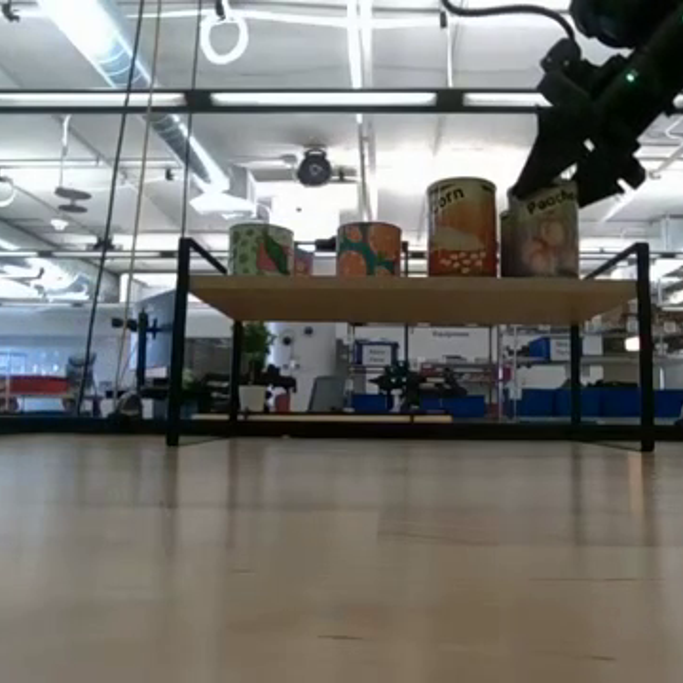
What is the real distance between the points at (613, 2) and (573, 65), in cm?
6.1
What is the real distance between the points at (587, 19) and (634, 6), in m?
0.051
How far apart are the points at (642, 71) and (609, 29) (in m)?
0.062
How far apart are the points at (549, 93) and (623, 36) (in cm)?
12.9
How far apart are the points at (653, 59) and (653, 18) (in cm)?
5.8
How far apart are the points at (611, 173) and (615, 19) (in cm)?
13.6
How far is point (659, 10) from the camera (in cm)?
54.6
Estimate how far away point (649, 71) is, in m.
0.524
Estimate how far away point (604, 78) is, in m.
0.560
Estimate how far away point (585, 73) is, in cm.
55.9
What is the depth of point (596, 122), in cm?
49.9
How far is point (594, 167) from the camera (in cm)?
61.5
